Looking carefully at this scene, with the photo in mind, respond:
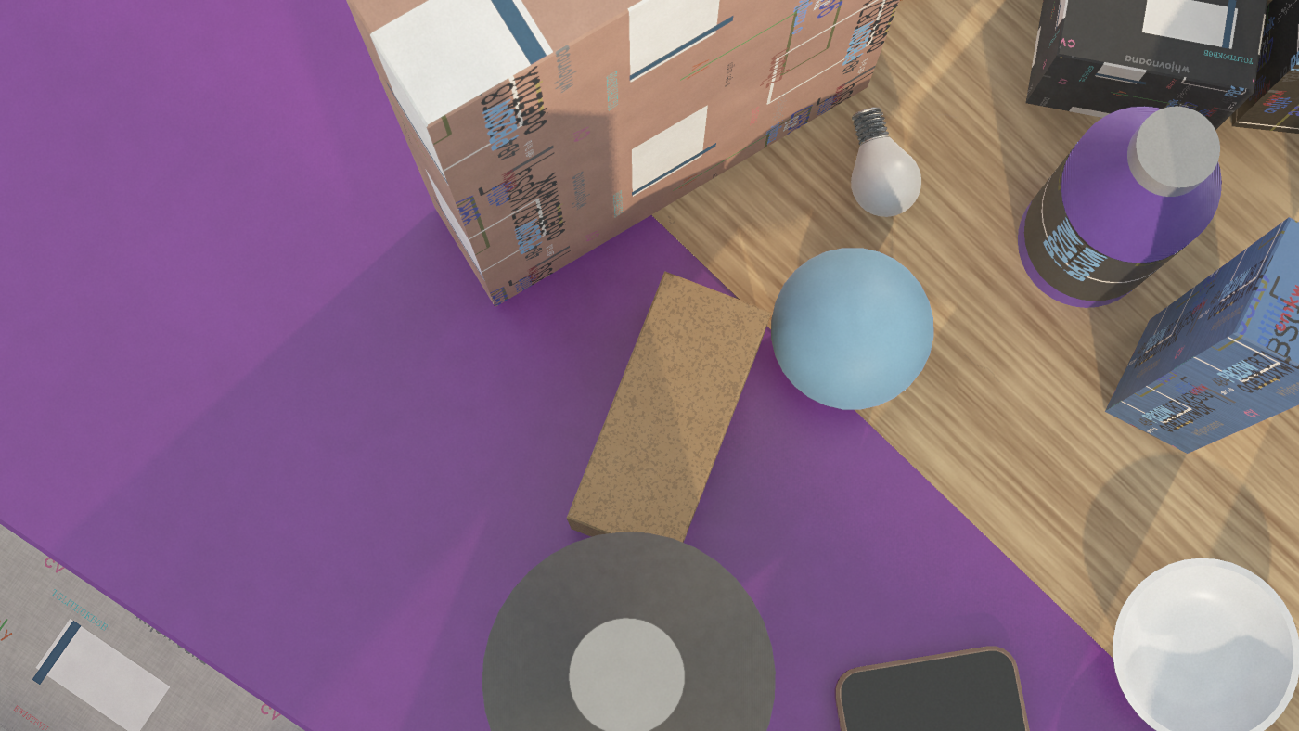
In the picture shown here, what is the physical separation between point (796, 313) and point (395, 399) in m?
0.178

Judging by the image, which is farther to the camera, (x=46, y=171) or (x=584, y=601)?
(x=46, y=171)

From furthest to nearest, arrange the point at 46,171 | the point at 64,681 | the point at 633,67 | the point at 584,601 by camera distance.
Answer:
the point at 64,681 > the point at 46,171 > the point at 633,67 > the point at 584,601

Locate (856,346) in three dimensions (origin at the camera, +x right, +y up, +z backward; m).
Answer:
(0.082, 0.008, -0.774)

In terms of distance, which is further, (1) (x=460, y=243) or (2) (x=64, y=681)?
(2) (x=64, y=681)

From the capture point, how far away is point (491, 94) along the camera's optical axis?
0.579m

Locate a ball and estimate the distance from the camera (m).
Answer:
[852, 328], 0.773 m

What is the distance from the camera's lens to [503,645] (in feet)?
1.896

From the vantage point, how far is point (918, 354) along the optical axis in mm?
787

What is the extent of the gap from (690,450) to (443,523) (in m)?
0.119

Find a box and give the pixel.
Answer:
[1220,351]

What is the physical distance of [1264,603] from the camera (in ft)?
2.641

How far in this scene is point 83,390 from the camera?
836 mm

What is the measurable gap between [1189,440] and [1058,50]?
16.9 cm

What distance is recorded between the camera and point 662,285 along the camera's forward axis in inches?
31.05

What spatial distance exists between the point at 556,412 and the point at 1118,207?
25.2cm

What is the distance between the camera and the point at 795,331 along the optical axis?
785 mm

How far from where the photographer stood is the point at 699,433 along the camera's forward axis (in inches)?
30.66

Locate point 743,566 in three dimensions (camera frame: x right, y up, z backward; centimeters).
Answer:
(4.0, -8.4, -82.5)
